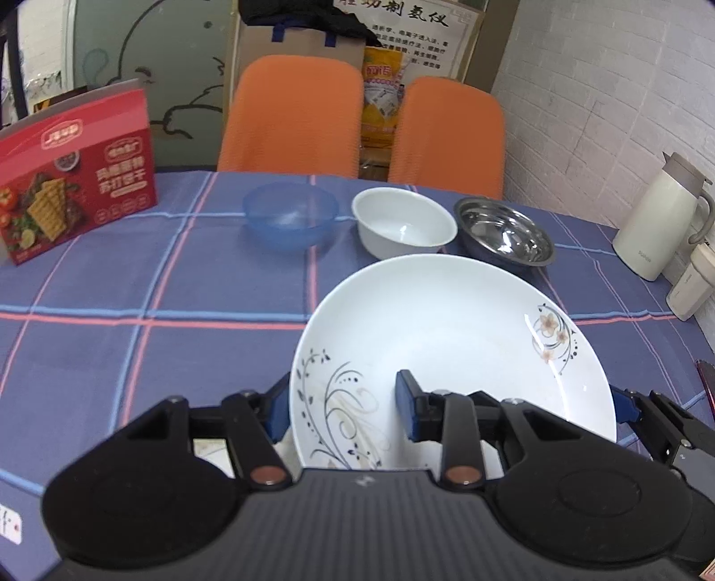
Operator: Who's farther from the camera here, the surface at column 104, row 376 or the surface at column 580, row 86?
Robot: The surface at column 580, row 86
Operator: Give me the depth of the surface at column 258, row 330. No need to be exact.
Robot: Roughly 259 mm
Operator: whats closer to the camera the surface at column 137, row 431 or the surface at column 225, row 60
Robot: The surface at column 137, row 431
